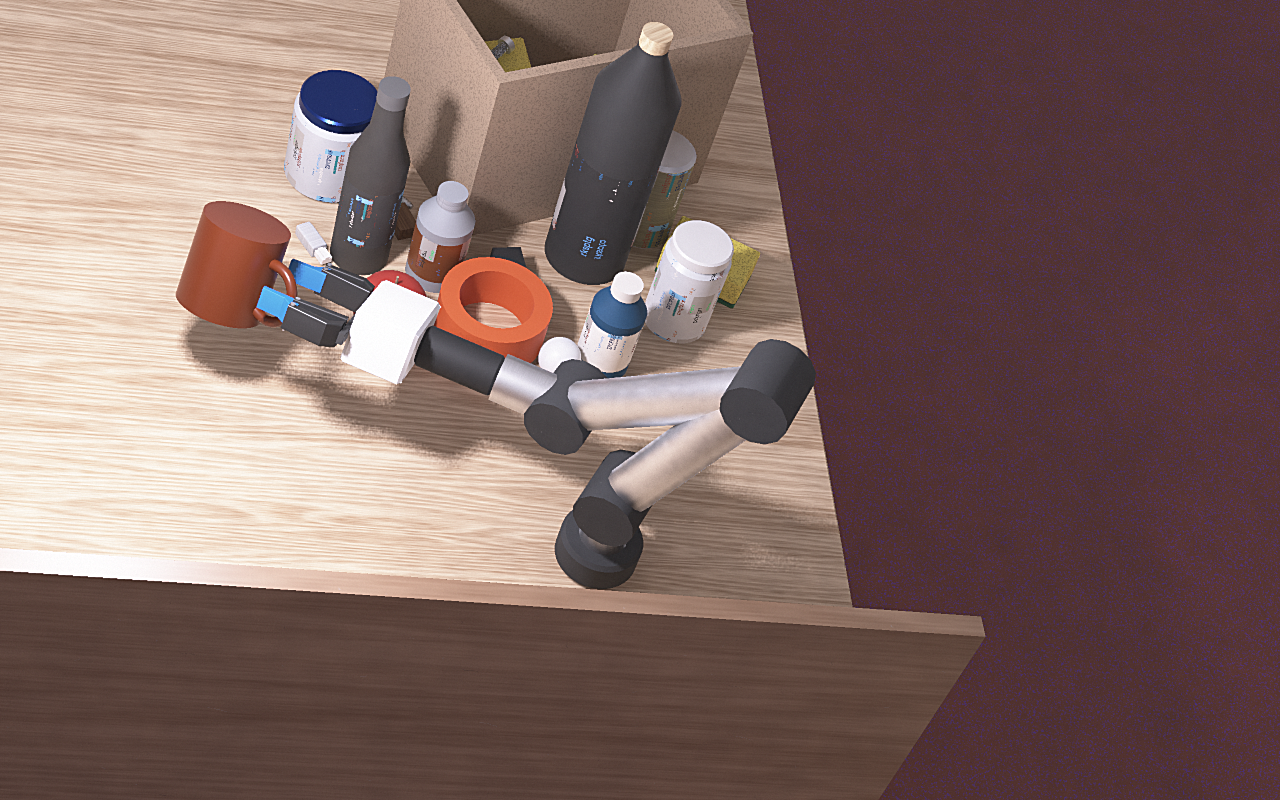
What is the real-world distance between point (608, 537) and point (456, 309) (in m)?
0.31

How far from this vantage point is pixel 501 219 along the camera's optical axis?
7.468 ft

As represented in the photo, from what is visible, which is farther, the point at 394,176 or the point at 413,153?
the point at 413,153

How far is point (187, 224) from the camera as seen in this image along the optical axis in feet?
7.17

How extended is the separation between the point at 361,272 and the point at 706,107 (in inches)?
16.18

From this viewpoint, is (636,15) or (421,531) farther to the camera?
(636,15)

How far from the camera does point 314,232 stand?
2.20m

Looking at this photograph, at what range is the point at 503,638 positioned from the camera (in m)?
1.74

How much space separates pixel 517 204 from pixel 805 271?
1079mm

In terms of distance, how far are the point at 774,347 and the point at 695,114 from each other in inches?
22.35

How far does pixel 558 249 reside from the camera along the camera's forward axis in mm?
2251

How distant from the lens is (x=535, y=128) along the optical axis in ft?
7.17

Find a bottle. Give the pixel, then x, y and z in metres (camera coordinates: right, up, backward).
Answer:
[615,161], at (-0.024, 0.234, -2.134)

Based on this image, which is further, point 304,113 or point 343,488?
point 304,113

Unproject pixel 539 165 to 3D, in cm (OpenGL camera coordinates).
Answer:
(-10.3, 24.1, -223.6)

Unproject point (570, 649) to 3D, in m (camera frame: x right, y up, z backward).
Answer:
(-0.056, -0.202, -1.759)

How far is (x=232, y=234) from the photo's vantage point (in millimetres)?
1933

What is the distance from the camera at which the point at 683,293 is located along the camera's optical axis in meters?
2.18
